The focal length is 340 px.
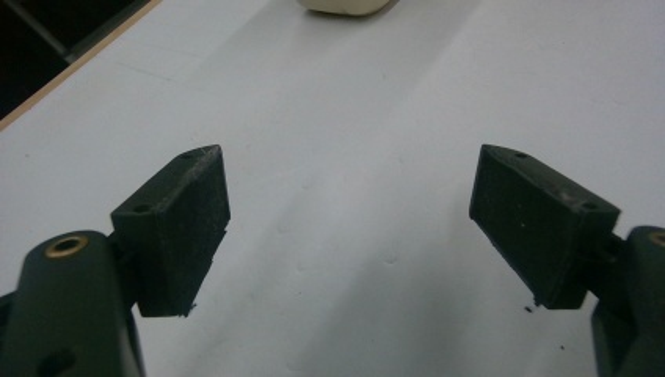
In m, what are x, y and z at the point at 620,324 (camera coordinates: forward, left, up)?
(0.065, -0.056, -0.026)

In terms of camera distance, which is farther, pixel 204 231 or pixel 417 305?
pixel 417 305

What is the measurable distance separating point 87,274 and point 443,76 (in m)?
0.168

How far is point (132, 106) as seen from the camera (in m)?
0.263

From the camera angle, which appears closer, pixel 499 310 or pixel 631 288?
pixel 631 288

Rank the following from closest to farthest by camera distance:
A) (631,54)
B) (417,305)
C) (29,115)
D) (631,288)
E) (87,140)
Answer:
(631,288), (417,305), (631,54), (87,140), (29,115)

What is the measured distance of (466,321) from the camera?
0.109 m

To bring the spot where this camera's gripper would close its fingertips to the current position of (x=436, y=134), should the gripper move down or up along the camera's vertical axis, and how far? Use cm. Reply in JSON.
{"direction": "up", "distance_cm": 2.0}

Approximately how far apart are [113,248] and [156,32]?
1.112 ft

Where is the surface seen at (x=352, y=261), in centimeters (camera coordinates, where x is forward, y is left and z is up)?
(13.3, -0.7, -2.8)

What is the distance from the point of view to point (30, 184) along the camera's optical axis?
0.244 m

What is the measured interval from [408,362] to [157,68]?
29.4 centimetres

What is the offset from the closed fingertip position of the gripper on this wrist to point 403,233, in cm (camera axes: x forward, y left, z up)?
(2.5, -2.3, -2.2)

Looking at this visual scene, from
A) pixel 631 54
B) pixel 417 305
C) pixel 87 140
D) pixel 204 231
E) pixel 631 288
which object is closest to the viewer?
pixel 631 288

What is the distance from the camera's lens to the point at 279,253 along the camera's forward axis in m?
0.146

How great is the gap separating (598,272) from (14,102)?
1.730m

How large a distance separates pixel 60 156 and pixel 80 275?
0.254 metres

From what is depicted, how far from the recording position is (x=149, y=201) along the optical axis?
7.3 cm

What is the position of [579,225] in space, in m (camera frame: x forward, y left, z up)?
(0.068, -0.050, -0.007)

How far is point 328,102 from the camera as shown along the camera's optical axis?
19.1 centimetres

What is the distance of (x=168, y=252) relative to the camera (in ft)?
0.236

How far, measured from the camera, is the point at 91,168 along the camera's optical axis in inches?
9.11

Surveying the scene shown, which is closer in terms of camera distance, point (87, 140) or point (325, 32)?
point (325, 32)

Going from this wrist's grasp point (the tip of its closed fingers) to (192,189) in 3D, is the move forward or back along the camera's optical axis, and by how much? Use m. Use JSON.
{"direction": "back", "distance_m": 0.023}

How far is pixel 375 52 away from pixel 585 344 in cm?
17.2

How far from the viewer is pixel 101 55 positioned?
0.346m

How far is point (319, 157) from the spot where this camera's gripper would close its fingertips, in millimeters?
64
